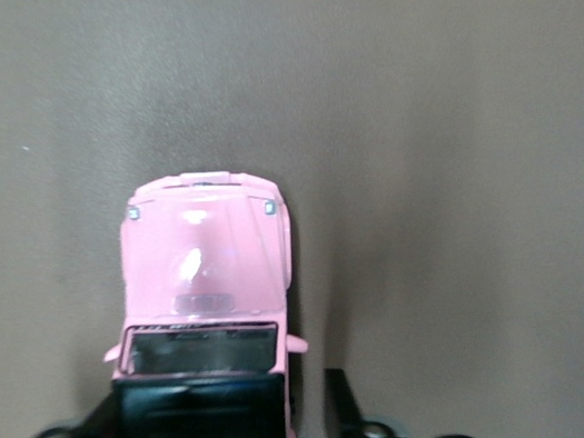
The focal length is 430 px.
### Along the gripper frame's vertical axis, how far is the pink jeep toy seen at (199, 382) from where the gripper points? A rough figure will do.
26 mm up

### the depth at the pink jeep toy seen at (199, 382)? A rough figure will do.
approx. 111 mm

